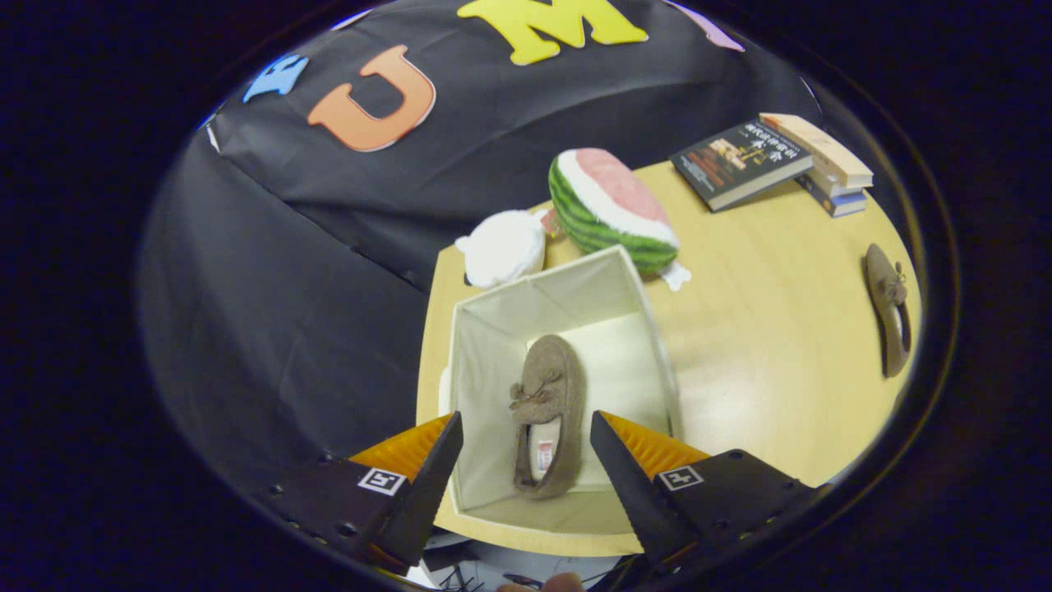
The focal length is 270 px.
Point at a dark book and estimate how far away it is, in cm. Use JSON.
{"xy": [728, 167], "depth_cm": 30.7}
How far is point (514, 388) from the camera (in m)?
0.337
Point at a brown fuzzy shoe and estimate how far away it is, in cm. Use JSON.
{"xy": [549, 391], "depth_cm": 30.8}
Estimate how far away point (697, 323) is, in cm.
30.4
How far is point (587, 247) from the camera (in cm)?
38.9
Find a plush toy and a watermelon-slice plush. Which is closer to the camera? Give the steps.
Plush toy: pixel (502, 249), depth ≈ 40.9 cm
Watermelon-slice plush: pixel (608, 208), depth ≈ 31.1 cm
Compare the depths: 31.1 < 40.9
Answer: watermelon-slice plush
